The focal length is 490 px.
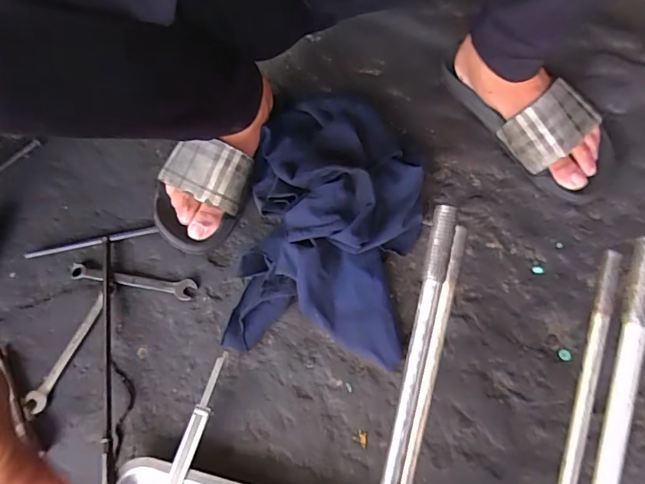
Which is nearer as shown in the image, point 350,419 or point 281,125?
point 350,419

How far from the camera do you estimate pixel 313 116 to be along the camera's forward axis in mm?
631

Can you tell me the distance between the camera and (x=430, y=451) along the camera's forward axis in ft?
1.64

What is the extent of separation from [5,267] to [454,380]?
1.813 feet

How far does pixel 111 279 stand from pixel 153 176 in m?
0.15

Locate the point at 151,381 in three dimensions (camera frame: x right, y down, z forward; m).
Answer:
(-0.190, 0.155, 0.541)

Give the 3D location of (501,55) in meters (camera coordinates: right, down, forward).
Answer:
(0.206, -0.215, 0.563)

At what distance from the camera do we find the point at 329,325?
21.71 inches

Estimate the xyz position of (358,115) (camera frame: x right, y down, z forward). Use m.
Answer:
(0.045, -0.160, 0.616)

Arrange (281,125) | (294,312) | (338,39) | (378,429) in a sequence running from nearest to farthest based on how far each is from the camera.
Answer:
(378,429)
(294,312)
(281,125)
(338,39)

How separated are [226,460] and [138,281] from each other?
23.4 cm

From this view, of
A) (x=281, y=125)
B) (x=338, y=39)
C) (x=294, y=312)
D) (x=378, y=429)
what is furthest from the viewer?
(x=338, y=39)

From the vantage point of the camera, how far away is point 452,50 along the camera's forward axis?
26.76 inches

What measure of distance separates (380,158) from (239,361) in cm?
28.7

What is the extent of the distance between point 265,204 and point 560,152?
358mm

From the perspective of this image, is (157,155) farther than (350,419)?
Yes

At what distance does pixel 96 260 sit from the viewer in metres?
0.61

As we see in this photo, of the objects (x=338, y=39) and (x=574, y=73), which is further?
(x=338, y=39)

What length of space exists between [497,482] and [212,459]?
286mm

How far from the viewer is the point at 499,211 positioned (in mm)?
614

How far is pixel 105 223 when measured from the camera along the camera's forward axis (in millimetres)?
630

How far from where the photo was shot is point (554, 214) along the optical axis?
60.5 centimetres

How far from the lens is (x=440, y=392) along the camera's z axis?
521mm
